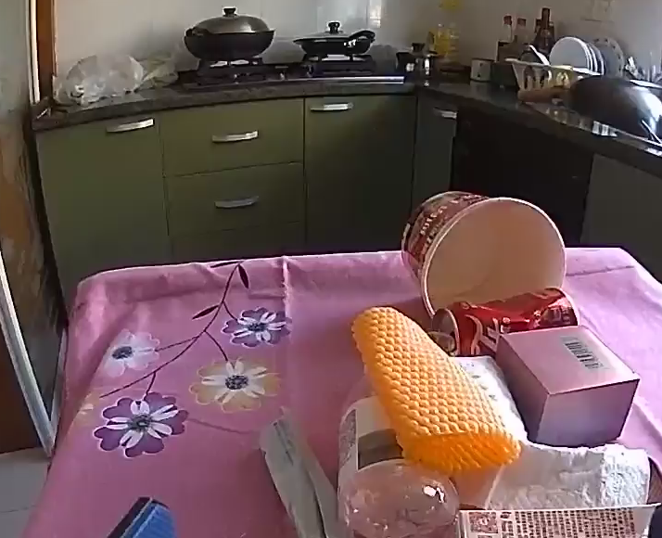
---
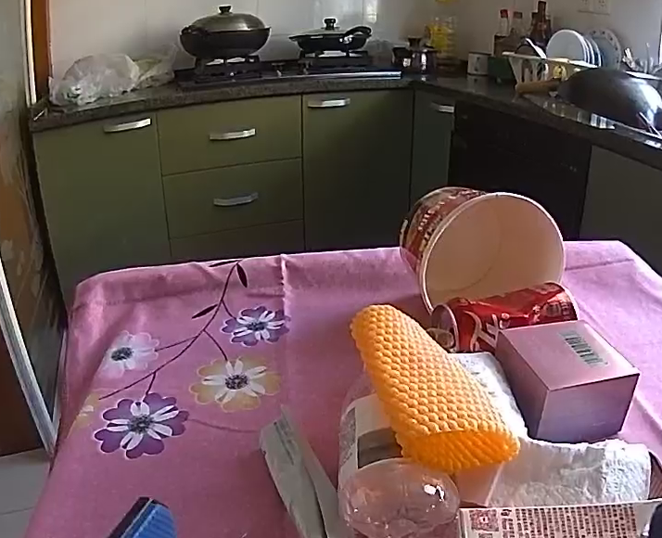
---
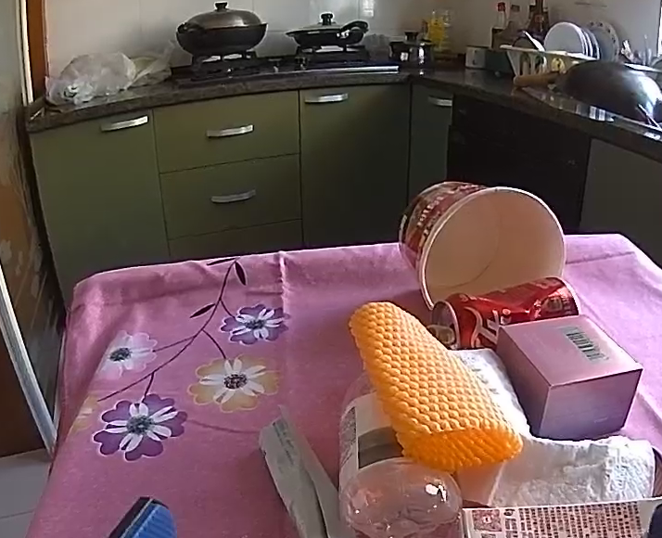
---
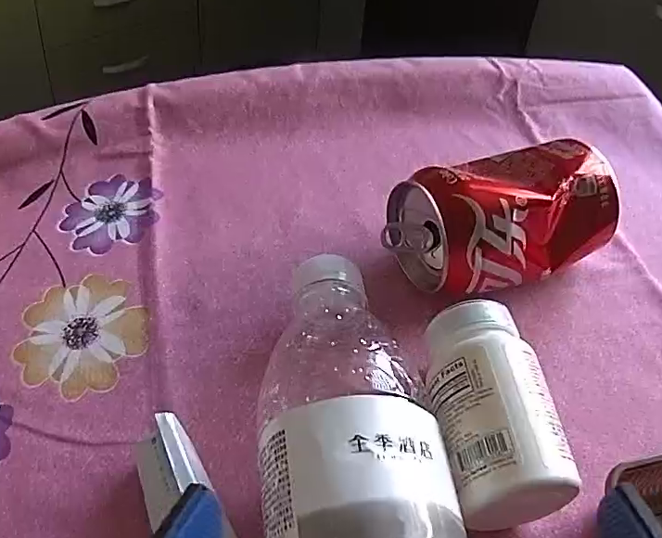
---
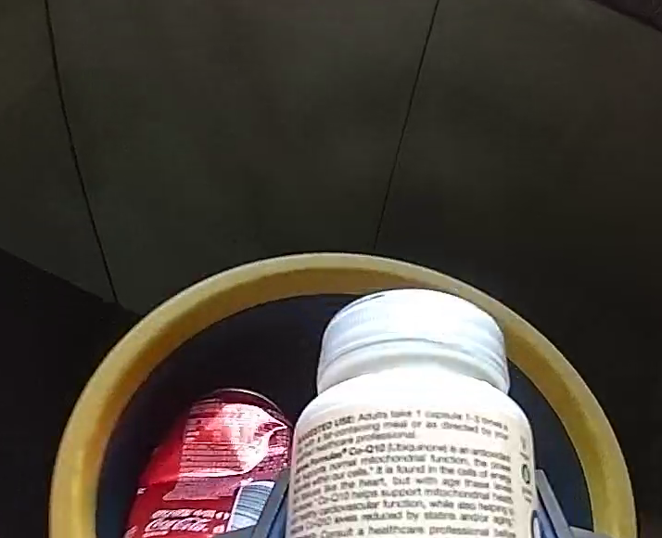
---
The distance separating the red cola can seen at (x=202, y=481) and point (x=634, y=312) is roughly 448 mm.
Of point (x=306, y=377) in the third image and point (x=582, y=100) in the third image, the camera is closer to point (x=306, y=377) in the third image.
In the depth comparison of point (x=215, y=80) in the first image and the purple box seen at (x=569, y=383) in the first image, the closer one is the purple box seen at (x=569, y=383) in the first image.
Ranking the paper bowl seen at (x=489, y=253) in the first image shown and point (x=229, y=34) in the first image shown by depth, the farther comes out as point (x=229, y=34) in the first image shown.
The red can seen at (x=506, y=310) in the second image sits 409 mm from the camera.
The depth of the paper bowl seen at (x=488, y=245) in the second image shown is 459 mm.
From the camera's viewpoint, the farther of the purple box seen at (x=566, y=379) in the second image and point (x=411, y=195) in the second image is point (x=411, y=195) in the second image.
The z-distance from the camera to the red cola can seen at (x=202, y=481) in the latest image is 199 mm.
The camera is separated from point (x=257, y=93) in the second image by 1721 mm.
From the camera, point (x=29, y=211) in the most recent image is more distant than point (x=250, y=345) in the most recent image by 548 mm.
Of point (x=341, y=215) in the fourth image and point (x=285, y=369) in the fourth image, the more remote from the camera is point (x=341, y=215) in the fourth image.
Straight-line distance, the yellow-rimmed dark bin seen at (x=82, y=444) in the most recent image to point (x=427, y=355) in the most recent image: 153 mm.
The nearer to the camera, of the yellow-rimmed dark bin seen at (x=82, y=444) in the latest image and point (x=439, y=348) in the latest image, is point (x=439, y=348) in the latest image.
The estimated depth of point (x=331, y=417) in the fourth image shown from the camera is 169 mm.
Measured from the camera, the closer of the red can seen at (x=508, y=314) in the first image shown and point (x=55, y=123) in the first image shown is the red can seen at (x=508, y=314) in the first image shown.
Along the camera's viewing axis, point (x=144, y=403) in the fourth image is 229 mm out.
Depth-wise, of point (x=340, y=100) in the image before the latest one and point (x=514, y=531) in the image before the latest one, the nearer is point (x=514, y=531) in the image before the latest one.
